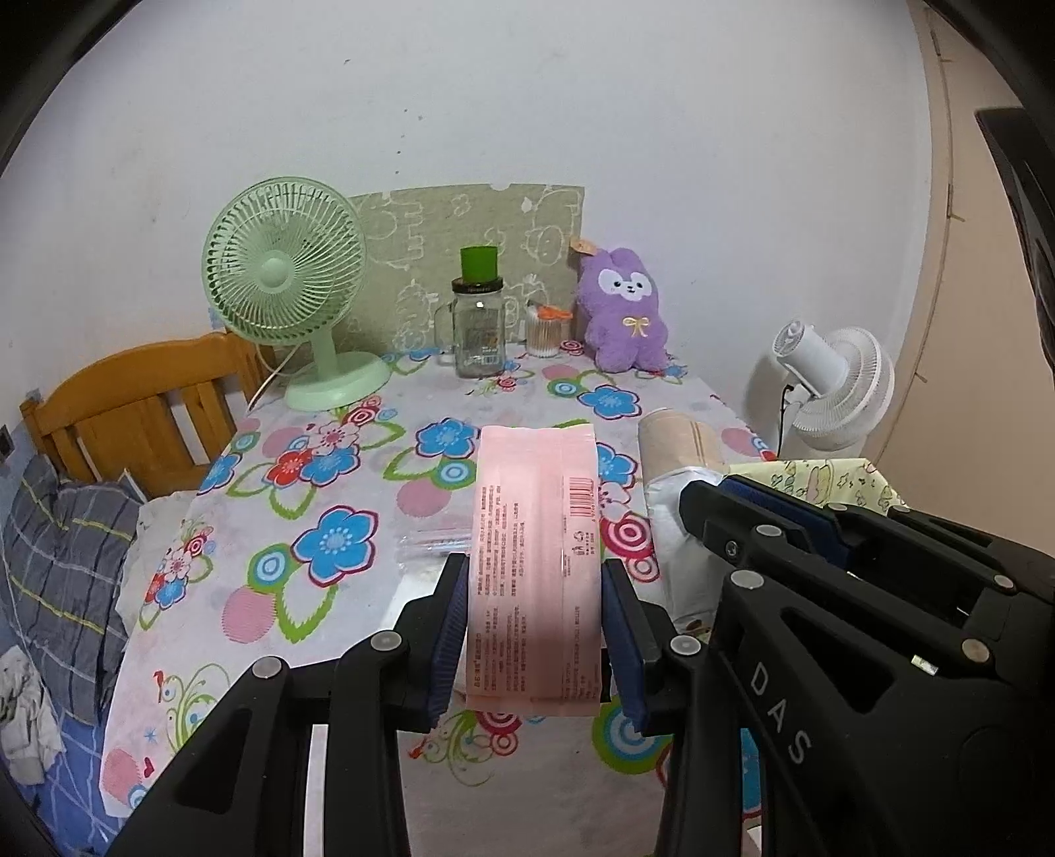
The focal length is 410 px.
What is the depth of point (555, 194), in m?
0.56
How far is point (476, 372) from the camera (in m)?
0.57
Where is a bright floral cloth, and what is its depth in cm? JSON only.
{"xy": [280, 560], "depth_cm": 29.9}
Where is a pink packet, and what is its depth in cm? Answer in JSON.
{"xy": [533, 644], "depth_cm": 10.5}
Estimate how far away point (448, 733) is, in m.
0.20
